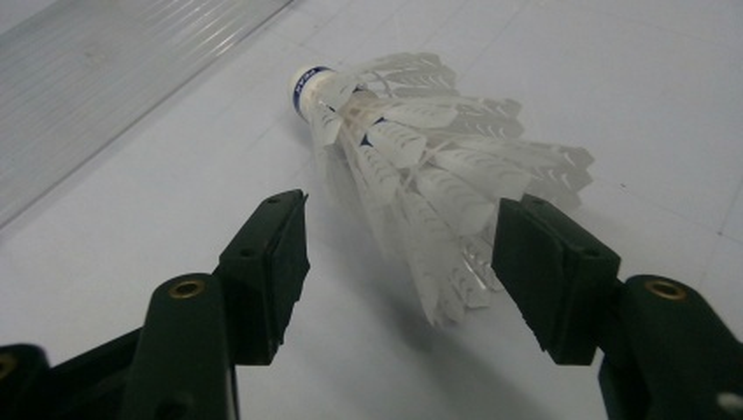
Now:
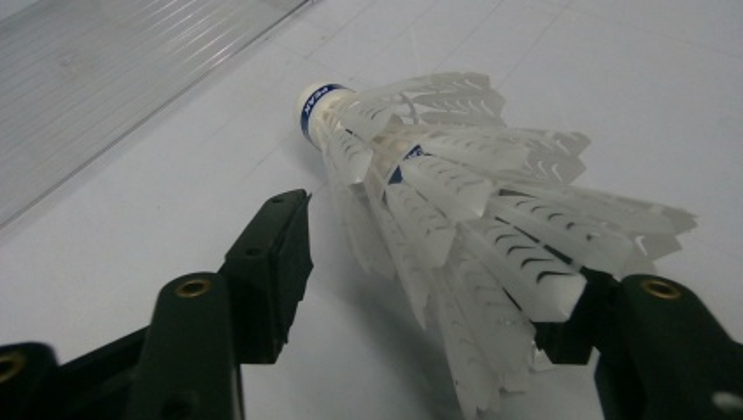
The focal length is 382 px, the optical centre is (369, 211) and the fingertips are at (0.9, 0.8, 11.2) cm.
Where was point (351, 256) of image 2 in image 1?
[333, 207]
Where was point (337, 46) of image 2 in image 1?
[328, 33]
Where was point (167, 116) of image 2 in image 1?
[180, 98]
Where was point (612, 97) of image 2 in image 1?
[570, 72]
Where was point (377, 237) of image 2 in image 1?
[353, 191]
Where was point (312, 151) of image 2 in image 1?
[304, 125]
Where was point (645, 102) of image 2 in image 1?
[599, 76]
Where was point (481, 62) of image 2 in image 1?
[456, 44]
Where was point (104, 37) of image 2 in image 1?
[122, 30]
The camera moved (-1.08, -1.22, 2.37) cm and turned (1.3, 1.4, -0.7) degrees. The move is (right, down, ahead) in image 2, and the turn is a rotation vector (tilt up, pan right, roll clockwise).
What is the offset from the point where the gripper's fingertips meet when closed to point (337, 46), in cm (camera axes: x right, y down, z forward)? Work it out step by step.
Same point in image 1: (328, 33)
Lens distortion: small
Corrected for the turn = (328, 33) rotated by (-1.3, -1.4, 0.7) degrees = (321, 42)
Disparity in x = 321 − 337 = -16 px
Pixels from centre = 321 − 369 = -48 px
Depth = (focal length × move right − pixels from centre × move ahead) ÷ disparity = (382 × (-1.08) − (-48) × 2.37) ÷ (-16) = (-412.56 − (-113.76)) ÷ (-16) = -298.8 ÷ (-16) = 18.7 cm
Right of the camera = (x − centre x) × depth ÷ focal length = (337 − 369) × 18.7 ÷ 382 = -1.6 cm
Down from the camera = (y − centre y) × depth ÷ focal length = (46 − 211) × 18.7 ÷ 382 = -8.1 cm
Offset = (right, down, depth) − fingertips = (-1.6, -8.1, 18.7) − (0.9, 0.8, 11.2) = (-2.5, -8.9, 7.5) cm
Between the fingers? no
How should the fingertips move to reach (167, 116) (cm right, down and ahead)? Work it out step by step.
Same point in image 1: (180, 98)
Lens distortion: small
Corrected for the turn = (180, 98) rotated by (-1.3, -1.4, 0.7) degrees = (171, 104)
Disparity in y = 104 − 116 = -12 px
Pixels from centre = 104 − 211 = -107 px
Depth = (focal length × move down − pixels from centre × move ahead) ÷ disparity = (382 × (-1.22) − (-107) × 2.37) ÷ (-12) = (-466.04 − (-253.59)) ÷ (-12) = -212.45 ÷ (-12) = 17.7 cm
Right of the camera = (x − centre x) × depth ÷ focal length = (167 − 369) × 17.7 ÷ 382 = -9.4 cm
Down from the camera = (y − centre y) × depth ÷ focal length = (116 − 211) × 17.7 ÷ 382 = -4.4 cm
Offset = (right, down, depth) − fingertips = (-9.4, -4.4, 17.7) − (0.9, 0.8, 11.2) = (-10.3, -5.2, 6.5) cm
Between the fingers? no
